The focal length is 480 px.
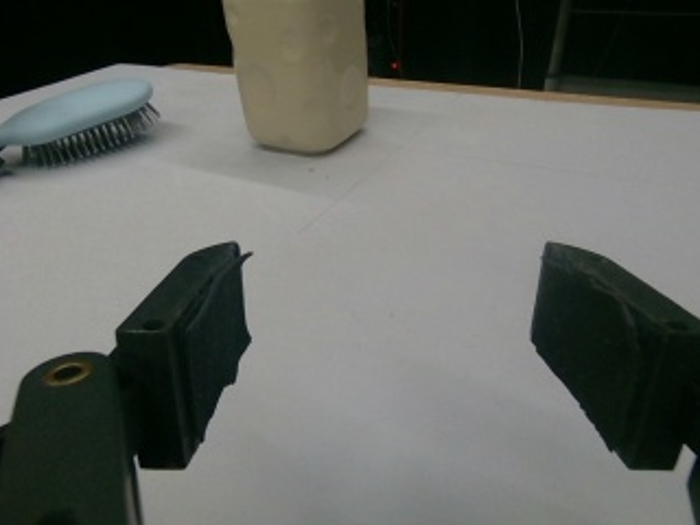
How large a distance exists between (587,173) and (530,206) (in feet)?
0.202

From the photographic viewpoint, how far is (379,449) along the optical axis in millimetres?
155

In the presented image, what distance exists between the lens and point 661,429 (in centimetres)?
7.5

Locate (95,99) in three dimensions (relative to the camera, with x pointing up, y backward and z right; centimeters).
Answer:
(12.8, -37.2, -20.1)

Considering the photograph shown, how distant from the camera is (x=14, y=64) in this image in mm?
1143

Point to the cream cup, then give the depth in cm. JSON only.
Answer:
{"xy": [298, 71], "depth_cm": 31.6}

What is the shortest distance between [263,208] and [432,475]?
194 mm

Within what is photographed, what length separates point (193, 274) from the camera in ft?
0.283

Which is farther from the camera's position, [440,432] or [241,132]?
[241,132]

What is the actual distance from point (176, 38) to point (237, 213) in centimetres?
155.6

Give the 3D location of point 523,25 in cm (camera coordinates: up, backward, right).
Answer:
(74.3, -147.9, 54.4)

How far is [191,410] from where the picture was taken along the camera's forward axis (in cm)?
7.5

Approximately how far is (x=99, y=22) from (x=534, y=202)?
1480 mm

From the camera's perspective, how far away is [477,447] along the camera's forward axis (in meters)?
0.153

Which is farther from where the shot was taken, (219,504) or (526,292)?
(526,292)

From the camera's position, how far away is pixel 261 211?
0.953ft

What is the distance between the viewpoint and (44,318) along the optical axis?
0.220 m

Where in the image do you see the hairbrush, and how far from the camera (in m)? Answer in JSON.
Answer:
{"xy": [75, 117], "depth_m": 0.358}

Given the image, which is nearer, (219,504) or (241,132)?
(219,504)
